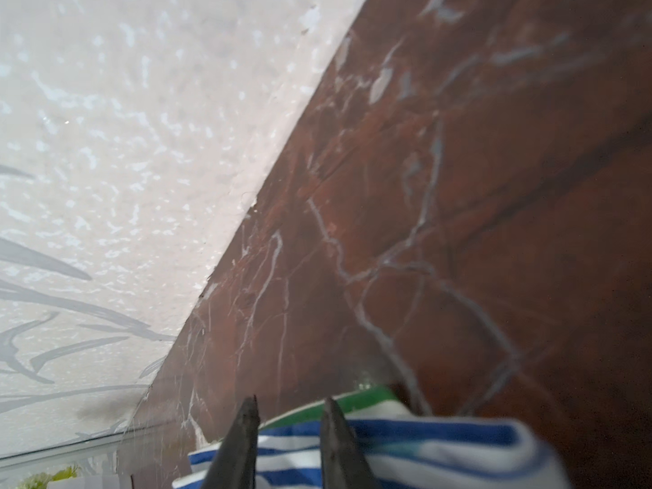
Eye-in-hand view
Input: I'd like the distance from the camera to the spot at pixel x=170, y=389.
[1] 317 mm
[2] 75 mm
[3] 154 mm
[4] 36 mm
Output: 1
Input: I'd like the distance from the camera to the green-striped garment at x=358, y=398.
[1] 156 mm
[2] 105 mm
Output: 2
Input: I'd like the distance from the camera to the spot at pixel x=345, y=43.
[1] 356 mm
[2] 131 mm
[3] 216 mm
Output: 2
Input: I'd like the distance from the camera to the spot at pixel x=52, y=14.
[1] 113 mm
[2] 193 mm
[3] 66 mm
Output: 1
Input: I'd like the distance from the camera to the spot at pixel x=378, y=154.
[1] 886 mm
[2] 114 mm
[3] 447 mm
[4] 225 mm
Output: 2
